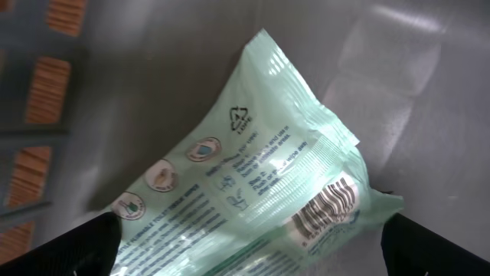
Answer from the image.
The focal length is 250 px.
Query: How far do I shift left or right to line up with the green packet at [266, 163] in inches?
Result: 0.3 inches right.
